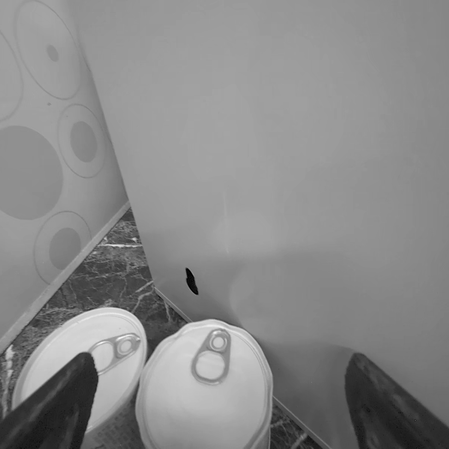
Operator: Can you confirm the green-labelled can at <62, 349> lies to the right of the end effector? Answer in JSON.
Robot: {"answer": false}
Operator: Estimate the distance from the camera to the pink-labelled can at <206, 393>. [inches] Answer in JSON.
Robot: {"answer_in": 5.4}
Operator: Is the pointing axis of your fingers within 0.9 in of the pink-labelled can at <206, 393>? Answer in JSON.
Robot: {"answer": false}
